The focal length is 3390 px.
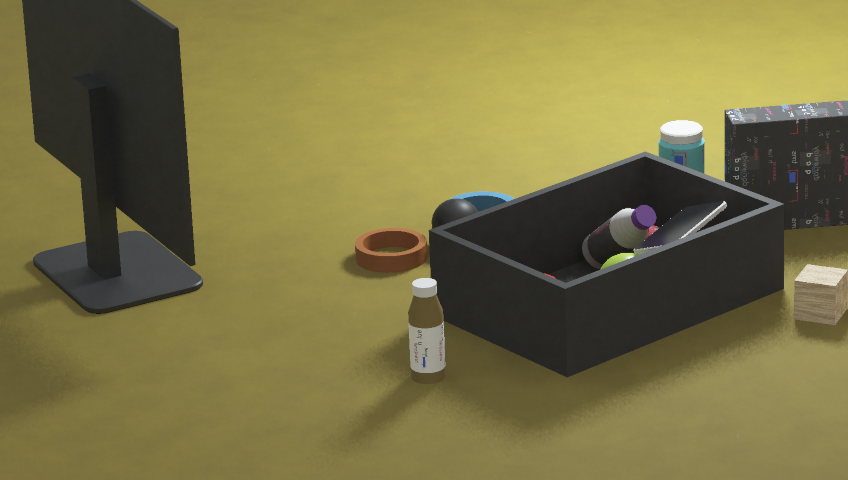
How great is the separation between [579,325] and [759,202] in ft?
1.150

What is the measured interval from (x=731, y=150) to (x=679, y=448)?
26.14 inches

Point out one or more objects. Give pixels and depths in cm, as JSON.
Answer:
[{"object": "cube", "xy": [821, 294], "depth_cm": 429.1}]

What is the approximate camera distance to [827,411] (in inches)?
160.39

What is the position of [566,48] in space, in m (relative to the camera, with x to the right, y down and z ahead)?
(0.222, -0.299, 5.280)

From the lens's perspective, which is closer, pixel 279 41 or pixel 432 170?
pixel 432 170

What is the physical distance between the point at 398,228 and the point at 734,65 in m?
0.825

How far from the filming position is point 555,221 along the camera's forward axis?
4.455 metres

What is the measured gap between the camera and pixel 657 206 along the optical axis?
454.0 cm

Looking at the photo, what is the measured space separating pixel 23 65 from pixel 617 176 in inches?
47.49

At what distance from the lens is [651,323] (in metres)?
4.261

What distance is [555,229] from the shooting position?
445.9 centimetres

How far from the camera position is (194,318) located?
439.6 cm

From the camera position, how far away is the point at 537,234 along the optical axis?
14.568ft

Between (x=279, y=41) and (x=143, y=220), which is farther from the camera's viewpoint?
(x=279, y=41)

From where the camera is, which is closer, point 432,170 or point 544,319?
point 544,319

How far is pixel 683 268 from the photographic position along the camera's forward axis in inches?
168.16

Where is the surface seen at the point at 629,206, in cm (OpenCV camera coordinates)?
(27.5, -4.5, 453.9)
